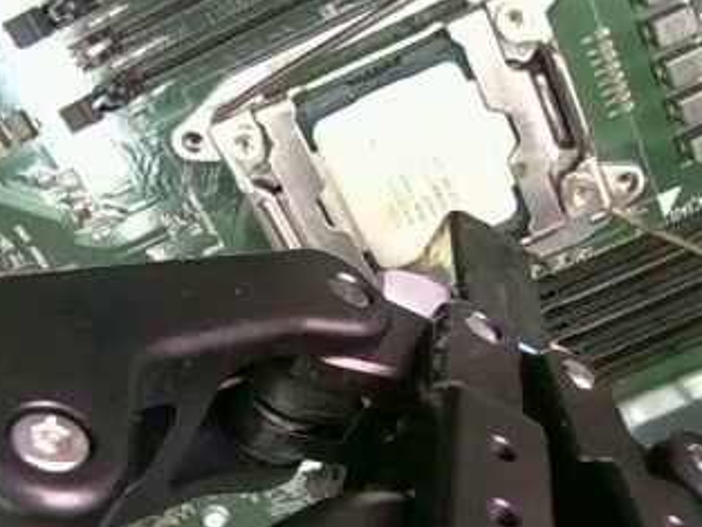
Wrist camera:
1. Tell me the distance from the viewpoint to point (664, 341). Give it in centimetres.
24.5 centimetres
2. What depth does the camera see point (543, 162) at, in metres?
0.219 metres
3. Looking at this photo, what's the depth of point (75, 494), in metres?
0.068 metres
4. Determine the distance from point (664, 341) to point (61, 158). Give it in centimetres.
16.8 centimetres
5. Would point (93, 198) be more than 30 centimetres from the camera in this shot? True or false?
False
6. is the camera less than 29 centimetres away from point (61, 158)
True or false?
True
